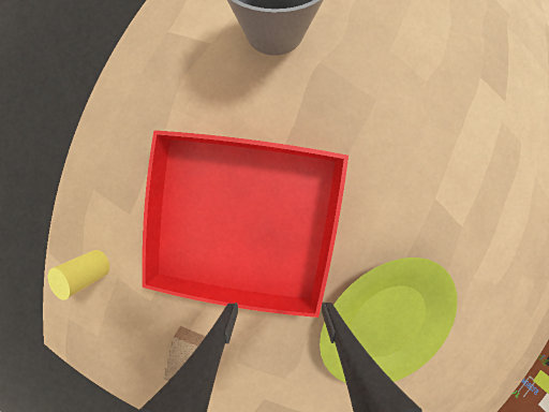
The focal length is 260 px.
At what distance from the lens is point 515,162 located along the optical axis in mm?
242

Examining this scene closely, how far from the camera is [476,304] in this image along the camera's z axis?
26.1 cm

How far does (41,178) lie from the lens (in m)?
0.898

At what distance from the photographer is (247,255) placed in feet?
0.815

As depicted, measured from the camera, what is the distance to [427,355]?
24.8 cm

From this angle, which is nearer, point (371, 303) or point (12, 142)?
point (371, 303)

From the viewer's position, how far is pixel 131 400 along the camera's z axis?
0.908 feet

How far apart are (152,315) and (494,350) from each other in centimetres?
53.3

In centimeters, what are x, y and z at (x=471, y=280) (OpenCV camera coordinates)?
(25.8, 9.8, 25.7)

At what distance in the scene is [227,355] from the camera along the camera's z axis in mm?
264

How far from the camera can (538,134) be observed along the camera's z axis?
0.237 metres

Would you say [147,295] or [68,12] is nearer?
[147,295]

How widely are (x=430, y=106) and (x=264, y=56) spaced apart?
0.190 meters

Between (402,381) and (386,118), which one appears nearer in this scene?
(386,118)

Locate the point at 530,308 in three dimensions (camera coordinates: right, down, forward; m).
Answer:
(0.456, 0.183, 0.266)

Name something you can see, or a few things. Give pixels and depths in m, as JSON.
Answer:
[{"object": "cup", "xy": [275, 24], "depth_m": 0.159}, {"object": "cylinder", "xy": [77, 274], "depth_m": 0.196}, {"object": "tray", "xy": [241, 221], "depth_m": 0.245}, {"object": "plate", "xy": [396, 315], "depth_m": 0.256}]

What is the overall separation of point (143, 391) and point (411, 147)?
0.476 metres

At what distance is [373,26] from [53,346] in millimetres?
655
